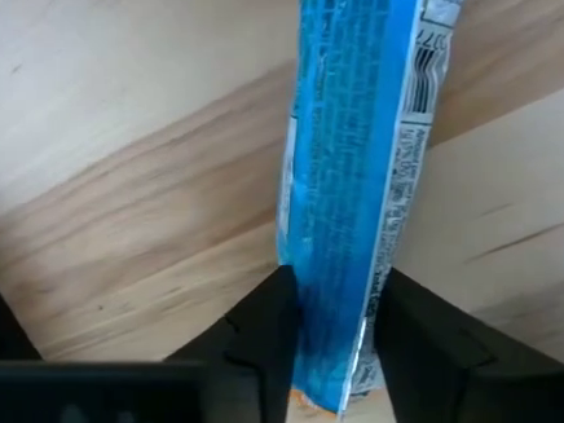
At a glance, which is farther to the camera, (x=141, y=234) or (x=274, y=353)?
(x=141, y=234)

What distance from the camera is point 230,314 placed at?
7.6cm

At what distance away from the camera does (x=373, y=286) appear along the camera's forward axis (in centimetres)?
8.7

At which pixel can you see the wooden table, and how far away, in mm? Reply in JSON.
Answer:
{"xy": [64, 130], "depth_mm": 120}

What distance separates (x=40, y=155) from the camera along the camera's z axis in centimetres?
12.4

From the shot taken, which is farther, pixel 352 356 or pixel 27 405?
pixel 352 356

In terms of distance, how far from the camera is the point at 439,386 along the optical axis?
6.5 centimetres

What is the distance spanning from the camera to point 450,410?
61 millimetres

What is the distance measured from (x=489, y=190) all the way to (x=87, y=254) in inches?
4.54

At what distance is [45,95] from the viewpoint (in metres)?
0.119

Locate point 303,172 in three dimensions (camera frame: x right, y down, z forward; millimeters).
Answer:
(5, -8, 89)

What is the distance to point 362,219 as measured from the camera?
0.276 ft

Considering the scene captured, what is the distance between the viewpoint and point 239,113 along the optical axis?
0.355 feet

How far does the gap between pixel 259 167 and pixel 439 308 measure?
0.188ft

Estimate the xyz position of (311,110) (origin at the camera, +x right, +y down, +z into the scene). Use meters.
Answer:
(0.006, -0.020, 0.085)

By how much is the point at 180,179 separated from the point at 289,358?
58 mm

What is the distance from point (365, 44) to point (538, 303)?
0.261ft

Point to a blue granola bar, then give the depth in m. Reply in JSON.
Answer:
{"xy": [355, 170], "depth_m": 0.082}
